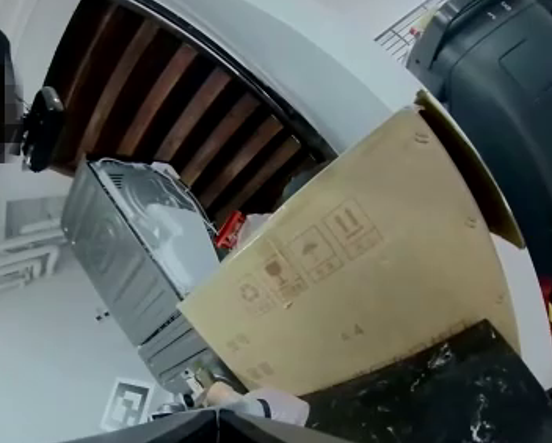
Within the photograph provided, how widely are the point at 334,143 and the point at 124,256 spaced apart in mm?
1766

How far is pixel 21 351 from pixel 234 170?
102.72 inches

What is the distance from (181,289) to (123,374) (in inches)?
77.86

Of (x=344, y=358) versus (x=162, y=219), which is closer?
(x=344, y=358)

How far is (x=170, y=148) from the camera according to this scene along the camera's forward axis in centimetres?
173.7

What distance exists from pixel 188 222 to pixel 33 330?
210.1cm

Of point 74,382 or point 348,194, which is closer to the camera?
point 348,194

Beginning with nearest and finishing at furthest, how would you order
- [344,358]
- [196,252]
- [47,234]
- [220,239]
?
[344,358], [220,239], [196,252], [47,234]

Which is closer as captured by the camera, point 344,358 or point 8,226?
point 344,358

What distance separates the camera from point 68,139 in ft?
4.328

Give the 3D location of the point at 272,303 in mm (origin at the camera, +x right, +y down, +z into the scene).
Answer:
(-3, 129, 360)

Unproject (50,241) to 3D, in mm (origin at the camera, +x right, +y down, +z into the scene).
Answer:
(-2149, 49, 1669)

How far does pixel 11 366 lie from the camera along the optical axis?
0.956 m

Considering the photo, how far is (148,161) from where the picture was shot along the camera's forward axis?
1212 millimetres

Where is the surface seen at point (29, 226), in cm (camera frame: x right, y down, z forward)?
(-205.7, -10.9, 137.0)

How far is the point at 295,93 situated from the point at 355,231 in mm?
1413

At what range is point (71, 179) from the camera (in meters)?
1.486

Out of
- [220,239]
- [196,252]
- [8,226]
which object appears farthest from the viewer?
[8,226]

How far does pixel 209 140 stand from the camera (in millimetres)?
1883

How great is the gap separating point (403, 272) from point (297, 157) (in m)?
2.104

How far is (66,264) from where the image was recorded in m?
2.018

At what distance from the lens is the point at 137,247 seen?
806mm

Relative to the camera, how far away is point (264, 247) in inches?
13.69
